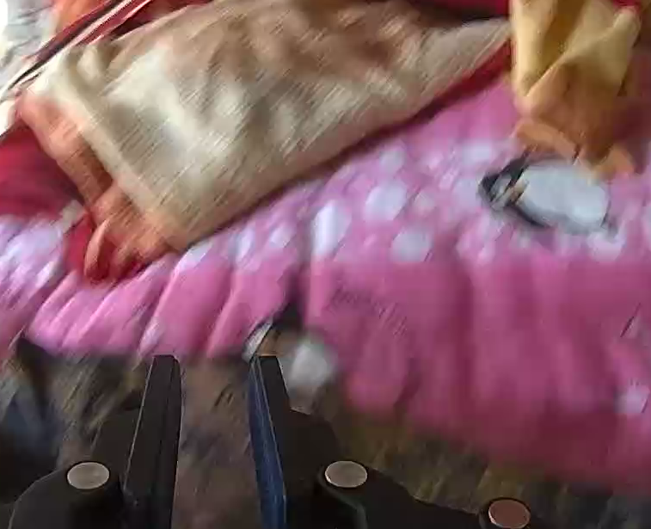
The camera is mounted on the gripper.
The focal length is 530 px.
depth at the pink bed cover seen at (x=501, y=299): 173 millimeters
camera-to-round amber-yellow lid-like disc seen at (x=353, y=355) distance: Not in view
